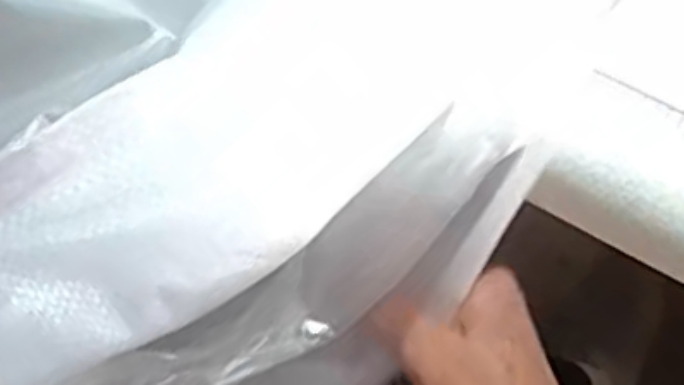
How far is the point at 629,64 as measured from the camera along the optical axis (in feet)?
1.13

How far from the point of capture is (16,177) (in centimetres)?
28.1

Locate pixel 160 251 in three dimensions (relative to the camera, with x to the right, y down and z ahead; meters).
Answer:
(-0.053, 0.018, 0.297)

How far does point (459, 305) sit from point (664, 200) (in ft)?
0.30

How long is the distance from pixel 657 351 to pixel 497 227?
51.9 cm

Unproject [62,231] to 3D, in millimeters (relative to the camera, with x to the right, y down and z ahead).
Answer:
(-78, 11, 285)

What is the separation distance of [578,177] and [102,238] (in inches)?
6.34

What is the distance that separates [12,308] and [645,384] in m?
0.64

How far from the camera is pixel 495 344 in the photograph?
36.3 centimetres

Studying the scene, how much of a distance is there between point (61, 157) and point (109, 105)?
0.02 m

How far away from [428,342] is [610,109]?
0.11 metres

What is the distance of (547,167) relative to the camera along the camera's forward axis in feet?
1.13

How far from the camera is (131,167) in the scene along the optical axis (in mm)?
294

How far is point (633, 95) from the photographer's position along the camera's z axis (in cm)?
34.1

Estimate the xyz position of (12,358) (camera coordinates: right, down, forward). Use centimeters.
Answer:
(-9.0, 4.6, 27.8)

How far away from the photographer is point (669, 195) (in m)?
0.33

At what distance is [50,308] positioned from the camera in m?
0.28

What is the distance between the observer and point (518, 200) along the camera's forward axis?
35.2 centimetres
